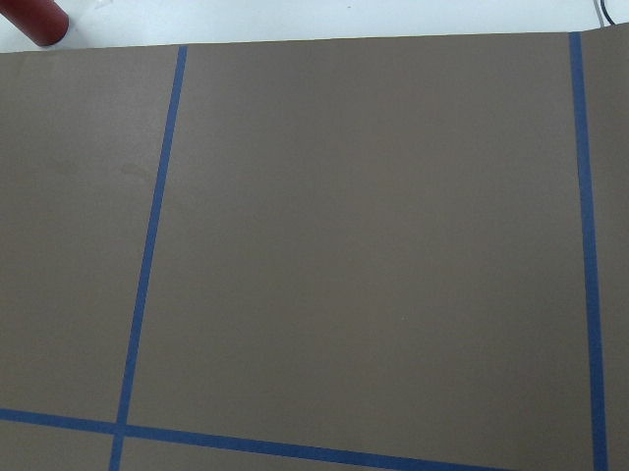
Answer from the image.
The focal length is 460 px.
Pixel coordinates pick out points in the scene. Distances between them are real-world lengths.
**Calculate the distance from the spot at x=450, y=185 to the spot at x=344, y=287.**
~13.5 centimetres.

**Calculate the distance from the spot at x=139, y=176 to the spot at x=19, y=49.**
~38.5 centimetres.

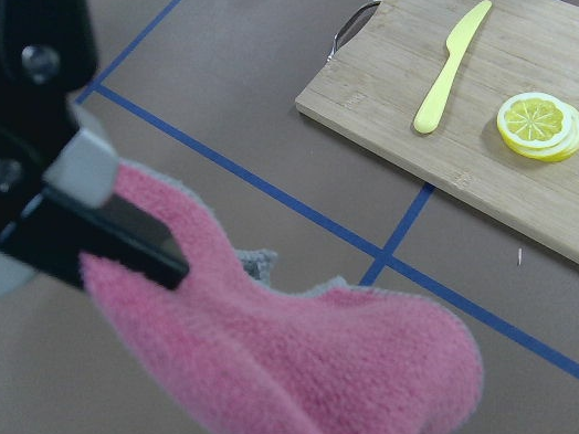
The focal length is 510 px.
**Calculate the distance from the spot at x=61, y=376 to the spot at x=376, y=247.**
~30.0 centimetres.

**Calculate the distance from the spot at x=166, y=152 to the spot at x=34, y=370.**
~23.9 centimetres.

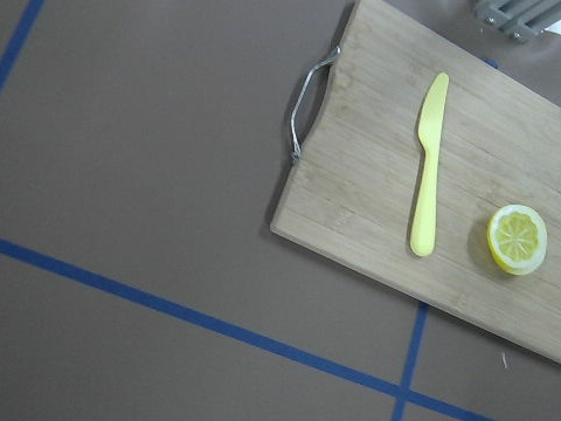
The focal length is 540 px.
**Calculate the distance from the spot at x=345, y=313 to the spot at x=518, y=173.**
~22.2 centimetres.

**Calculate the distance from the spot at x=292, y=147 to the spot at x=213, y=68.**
~9.6 centimetres.

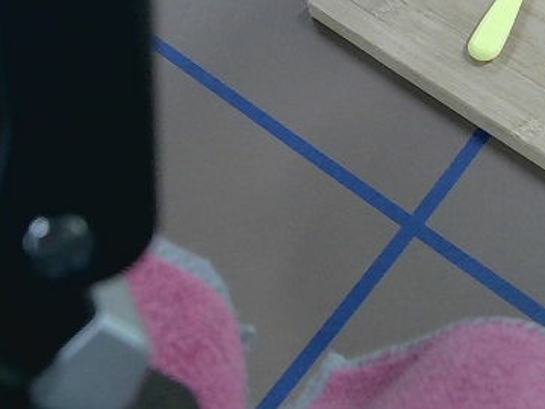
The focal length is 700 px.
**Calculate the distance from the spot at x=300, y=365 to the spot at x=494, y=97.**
~21.2 centimetres.

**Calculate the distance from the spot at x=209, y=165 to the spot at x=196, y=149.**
~1.7 centimetres.

